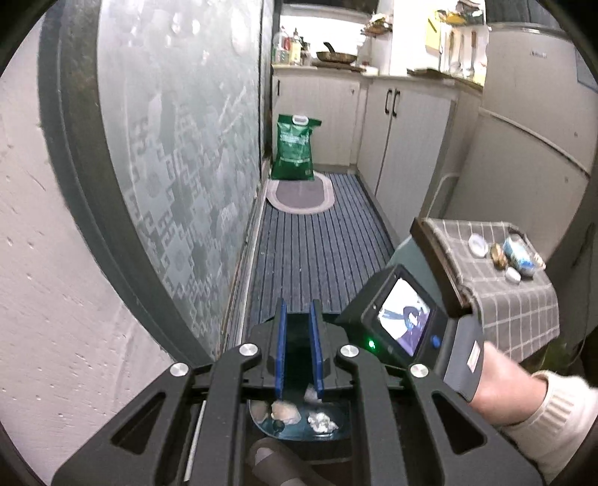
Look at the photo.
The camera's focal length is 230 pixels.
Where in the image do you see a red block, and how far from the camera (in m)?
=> No red block in view, so I can't say.
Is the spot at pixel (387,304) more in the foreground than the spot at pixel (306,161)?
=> Yes
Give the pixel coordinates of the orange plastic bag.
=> I don't see the orange plastic bag anywhere in the frame.
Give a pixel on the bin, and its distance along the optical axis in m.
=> (332,433), 0.417 meters
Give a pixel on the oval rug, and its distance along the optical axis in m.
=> (299,194), 1.282 meters
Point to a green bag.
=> (295,149)
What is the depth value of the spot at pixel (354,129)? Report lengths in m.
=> 1.324 meters
